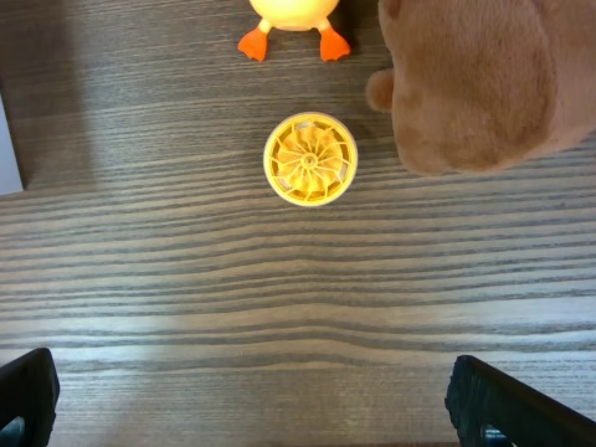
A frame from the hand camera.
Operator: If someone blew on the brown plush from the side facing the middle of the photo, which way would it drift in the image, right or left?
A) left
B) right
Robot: B
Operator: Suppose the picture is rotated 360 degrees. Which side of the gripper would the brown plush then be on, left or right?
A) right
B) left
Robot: A
